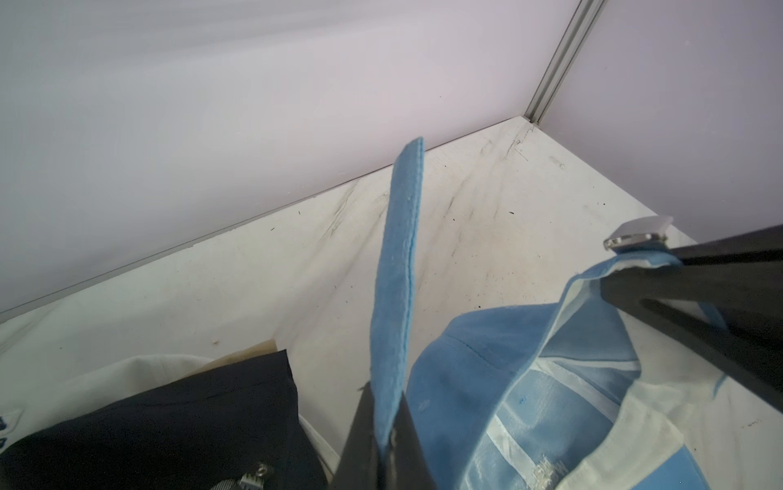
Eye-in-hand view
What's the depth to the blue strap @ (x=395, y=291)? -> 80 mm
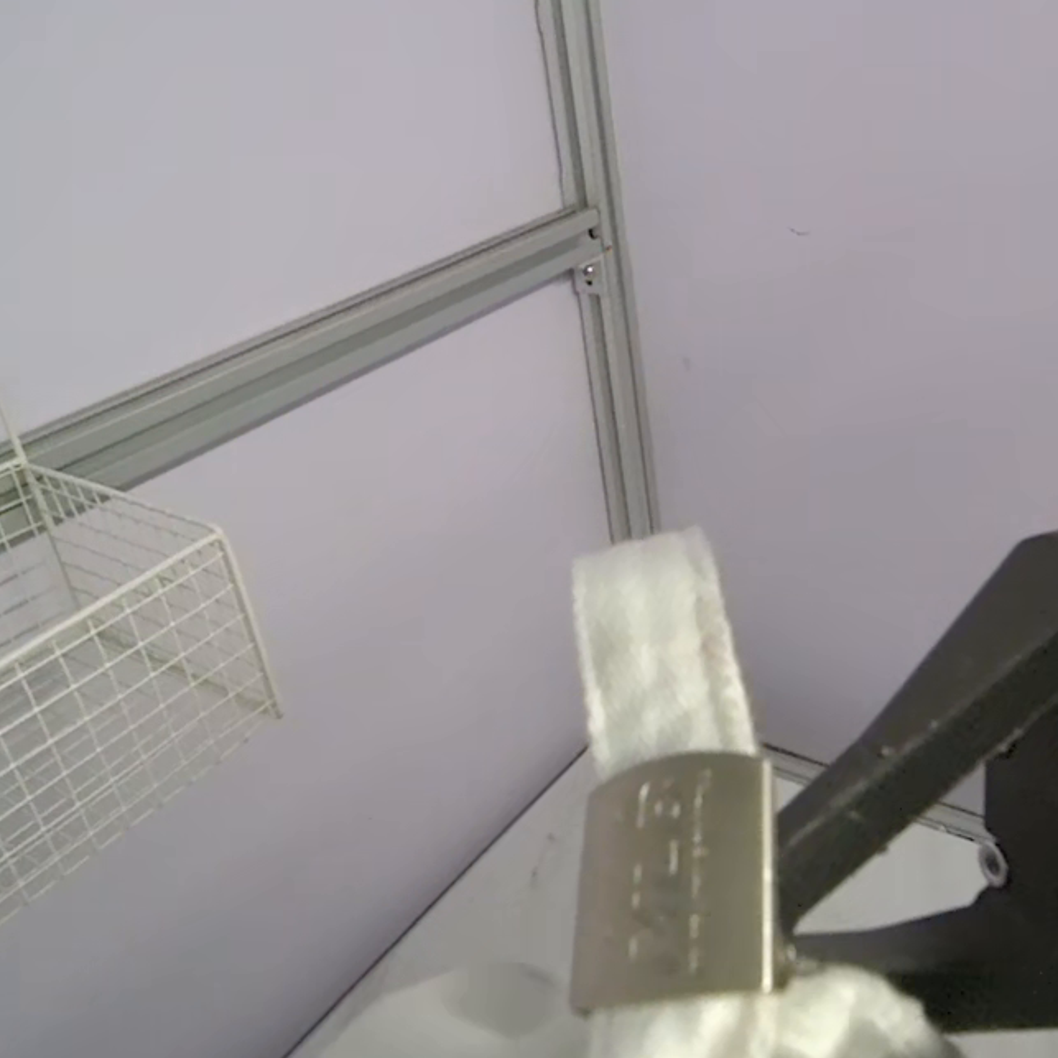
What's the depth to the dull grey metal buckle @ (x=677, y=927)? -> 96 mm
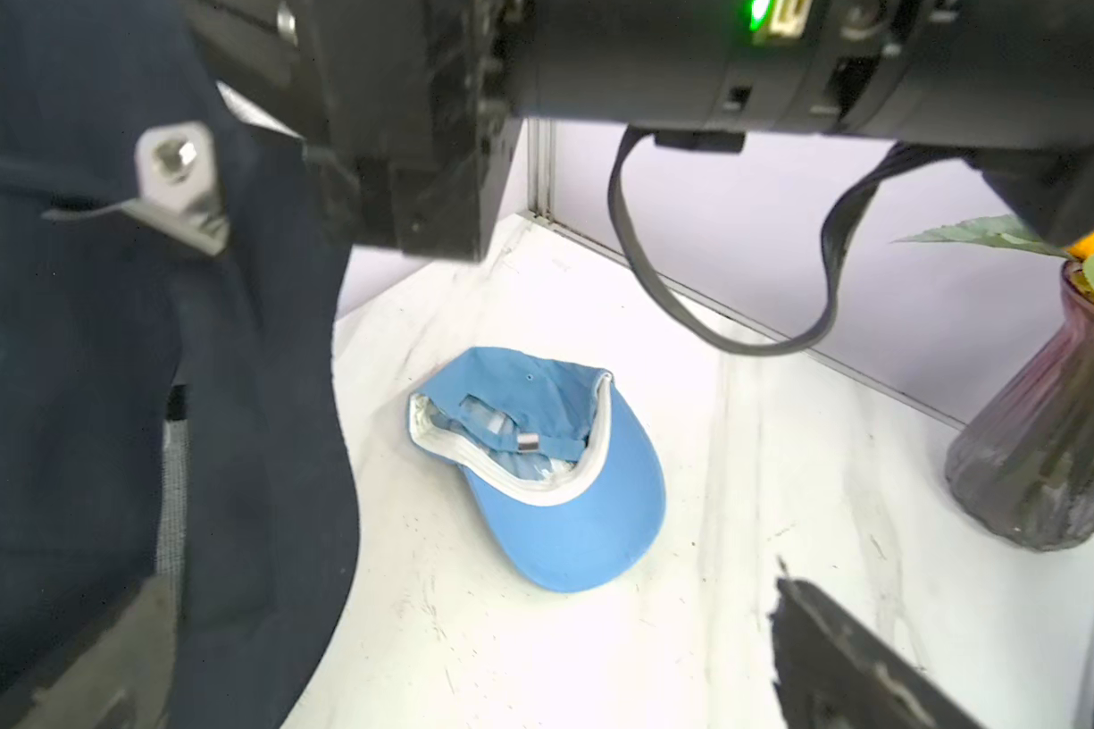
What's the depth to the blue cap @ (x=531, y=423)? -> 605 mm
